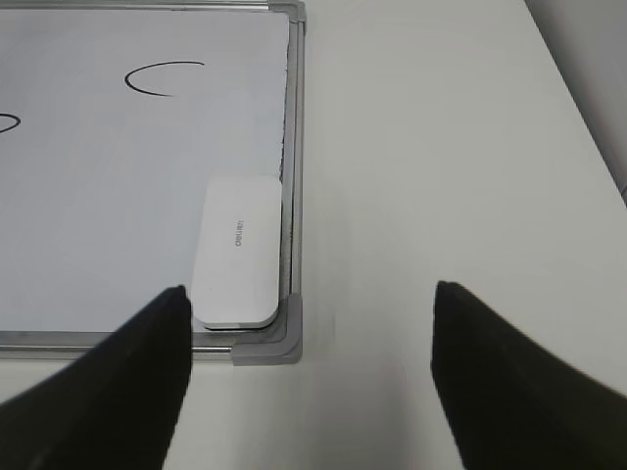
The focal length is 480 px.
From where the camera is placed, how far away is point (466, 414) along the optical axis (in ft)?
0.332

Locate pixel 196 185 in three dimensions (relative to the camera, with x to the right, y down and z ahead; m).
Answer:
(-0.106, -0.028, 0.426)

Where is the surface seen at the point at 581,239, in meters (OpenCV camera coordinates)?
(0.222, 0.019, 0.405)

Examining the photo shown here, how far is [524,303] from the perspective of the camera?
0.369 m

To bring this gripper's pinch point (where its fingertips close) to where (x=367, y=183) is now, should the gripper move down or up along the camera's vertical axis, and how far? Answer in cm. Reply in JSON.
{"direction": "up", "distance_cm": 5.6}

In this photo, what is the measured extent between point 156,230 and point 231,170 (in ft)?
0.281

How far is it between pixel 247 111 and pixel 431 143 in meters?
0.185

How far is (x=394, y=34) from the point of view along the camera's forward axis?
0.575 m

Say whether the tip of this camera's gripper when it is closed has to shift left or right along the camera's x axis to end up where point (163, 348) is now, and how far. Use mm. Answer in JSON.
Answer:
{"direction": "left", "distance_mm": 30}

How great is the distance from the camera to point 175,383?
4.21 inches

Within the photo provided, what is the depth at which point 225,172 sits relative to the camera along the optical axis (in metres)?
0.434

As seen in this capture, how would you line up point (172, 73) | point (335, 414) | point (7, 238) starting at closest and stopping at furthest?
point (335, 414) → point (7, 238) → point (172, 73)

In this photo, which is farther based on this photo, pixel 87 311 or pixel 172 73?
pixel 172 73

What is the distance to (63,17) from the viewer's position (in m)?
0.576

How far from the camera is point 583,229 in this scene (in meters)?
0.411

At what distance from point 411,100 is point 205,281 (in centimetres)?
29.3

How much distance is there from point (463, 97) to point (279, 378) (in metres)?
0.347

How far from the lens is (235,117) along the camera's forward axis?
479mm

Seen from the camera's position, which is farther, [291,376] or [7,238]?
[7,238]

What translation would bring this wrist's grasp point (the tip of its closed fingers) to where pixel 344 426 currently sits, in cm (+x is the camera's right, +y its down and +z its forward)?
(2.0, 11.1, 19.3)

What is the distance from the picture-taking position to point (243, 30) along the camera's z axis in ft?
1.859

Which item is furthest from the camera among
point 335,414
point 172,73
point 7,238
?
point 172,73

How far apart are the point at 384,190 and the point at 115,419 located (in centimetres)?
37.3

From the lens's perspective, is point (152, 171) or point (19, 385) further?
point (152, 171)

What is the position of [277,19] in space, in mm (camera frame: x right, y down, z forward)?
(-46, -238, 581)

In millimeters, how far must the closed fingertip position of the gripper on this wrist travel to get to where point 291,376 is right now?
229

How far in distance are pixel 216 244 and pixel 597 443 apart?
33.2 centimetres
